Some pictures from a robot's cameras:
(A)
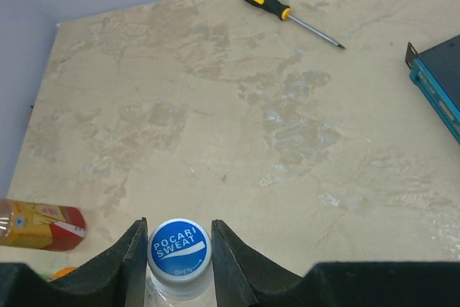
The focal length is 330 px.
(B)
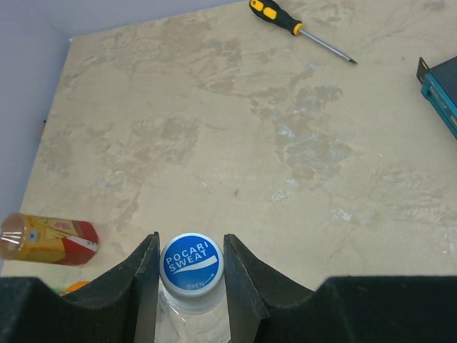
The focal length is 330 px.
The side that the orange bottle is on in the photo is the left.
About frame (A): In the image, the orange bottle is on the left.
